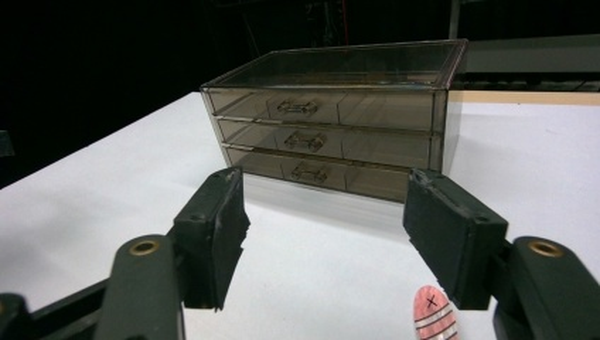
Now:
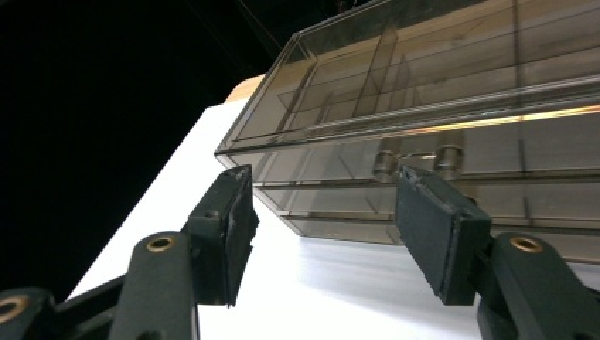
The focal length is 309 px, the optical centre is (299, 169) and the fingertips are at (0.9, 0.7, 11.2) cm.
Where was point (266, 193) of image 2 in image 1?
[220, 126]
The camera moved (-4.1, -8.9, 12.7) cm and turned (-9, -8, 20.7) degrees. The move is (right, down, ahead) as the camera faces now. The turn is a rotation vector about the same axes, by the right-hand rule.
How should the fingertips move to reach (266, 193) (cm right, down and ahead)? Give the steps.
In image 1: (220, 126)
Lens distortion: small
Without the rotation = (220, 126) rotated by (9, 8, -20.7) degrees = (244, 101)
Parallax in y = 101 − 193 = -92 px
Pixels from centre = 101 − 169 = -68 px
Depth = (focal length × move down − pixels from centre × move ahead) / parallax = (309 × (-8.9) − (-68) × 12.7) / (-92) = (-2750.1 − (-863.6)) / (-92) = -1886.5 / (-92) = 20.5 cm
Right of the camera = (x − centre x) × depth / focal length = (266 − 299) × 20.5 / 309 = -2.2 cm
Down from the camera = (y − centre y) × depth / focal length = (193 − 169) × 20.5 / 309 = 1.6 cm
Offset = (right, down, depth) − fingertips = (-2.2, 1.6, 20.5) − (0.9, 0.7, 11.2) = (-3.1, 0.9, 9.3) cm
Would closing now pinch that exact spot? no
